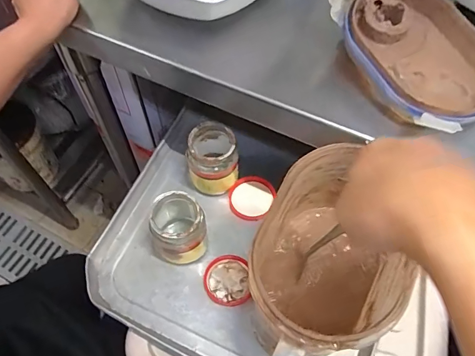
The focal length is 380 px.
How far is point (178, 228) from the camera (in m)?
0.447
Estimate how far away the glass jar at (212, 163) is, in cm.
51.2
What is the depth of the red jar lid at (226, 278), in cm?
48.4
